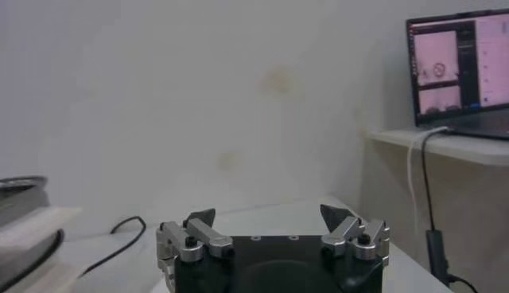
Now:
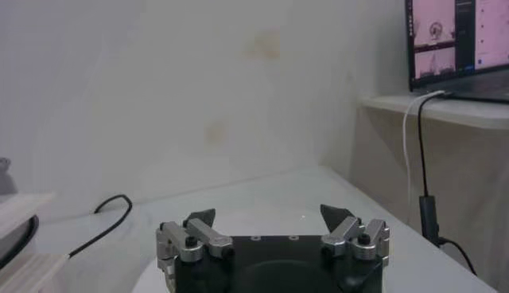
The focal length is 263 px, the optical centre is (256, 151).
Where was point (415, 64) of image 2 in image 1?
[420, 100]
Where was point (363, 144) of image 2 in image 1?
[371, 177]
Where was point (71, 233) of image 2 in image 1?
[87, 251]
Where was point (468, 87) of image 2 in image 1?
[472, 124]
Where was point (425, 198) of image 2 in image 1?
[432, 233]
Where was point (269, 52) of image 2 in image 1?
[280, 88]
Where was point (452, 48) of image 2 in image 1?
[456, 87]
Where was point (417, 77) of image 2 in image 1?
[422, 113]
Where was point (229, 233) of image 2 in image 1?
hidden
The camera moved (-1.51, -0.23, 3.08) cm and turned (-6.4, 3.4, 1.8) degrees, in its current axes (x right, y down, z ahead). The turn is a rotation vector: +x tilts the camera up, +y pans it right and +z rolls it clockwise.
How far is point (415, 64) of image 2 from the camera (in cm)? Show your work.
In image 1: (420, 100)
Lens distortion: small
Corrected for the turn = (420, 100) rotated by (6.4, -3.4, -1.8) degrees = (401, 66)
Shift in x = 401 - 415 = -14 px
Pixels from centre = 401 - 256 = 145 px
Depth = (focal length * move right - pixels from centre * move ahead) / shift = (263 * (-1.51) - 145 * 3.08) / (-14) = (-397.13 - 446.6) / (-14) = -843.73 / (-14) = 60.3 cm
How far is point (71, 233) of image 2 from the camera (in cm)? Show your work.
In image 1: (87, 251)
Lens distortion: small
Corrected for the turn = (87, 251) rotated by (6.4, -3.4, -1.8) degrees = (74, 227)
Shift in y = 227 - 233 = -6 px, too small to triangulate
Estimated depth ≈ 55.4 cm
